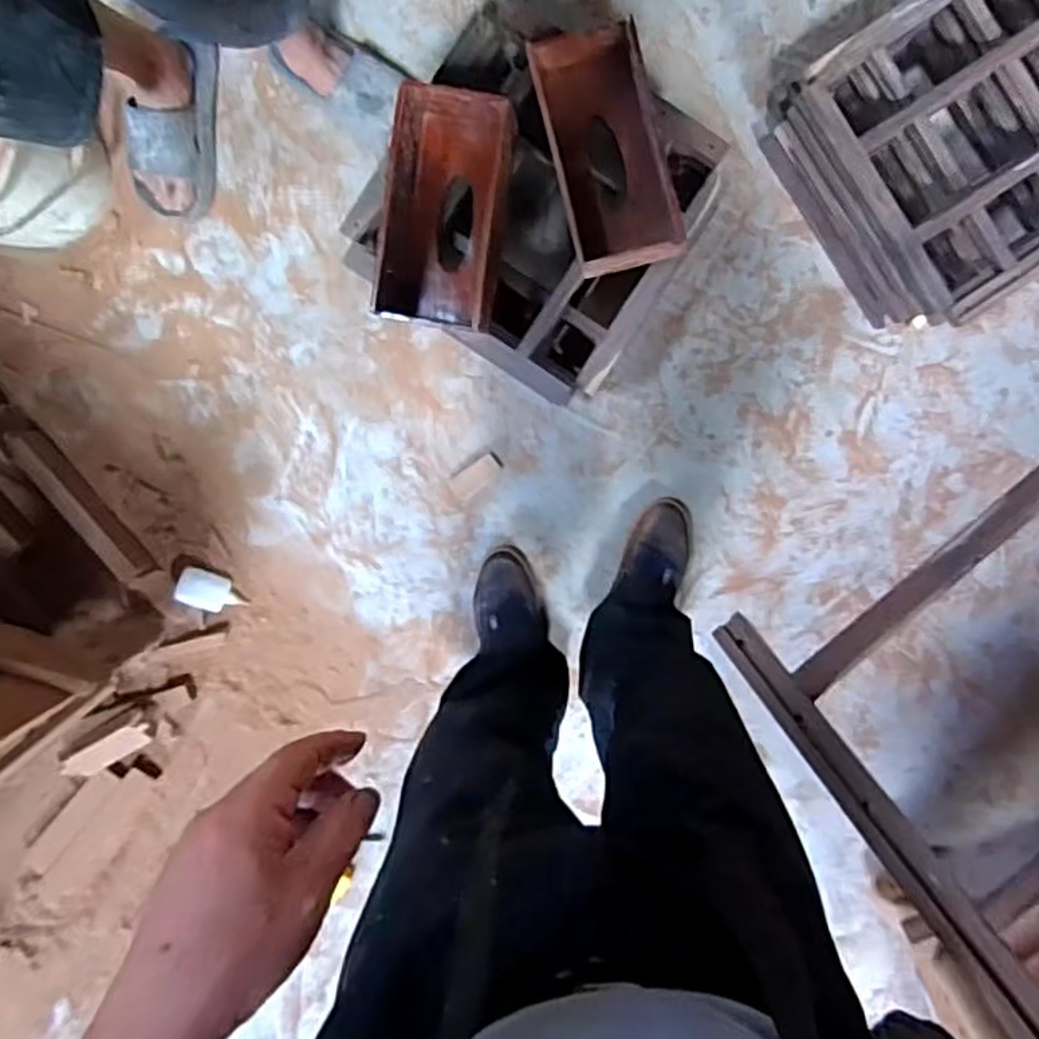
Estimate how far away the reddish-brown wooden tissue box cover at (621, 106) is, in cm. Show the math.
Endpoints: (578, 31), (636, 269)
Actual size ≈ 29.3 cm
Size in the image = sqrt((636 - 578)^2 + (269 - 31)^2) = 245 px
Focal length ≈ 770 px
Depth = focal length * actual size / size in the image = 770 * 29.3 / 245 = 92.1 cm
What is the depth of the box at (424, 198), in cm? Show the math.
Endpoints: (460, 88), (427, 322)
Actual size ≈ 28.5 cm
Size in the image = sqrt((460 - 427)^2 + (322 - 88)^2) = 236 px
Depth = focal length * actual size / size in the image = 770 * 28.5 / 236 = 93.0 cm
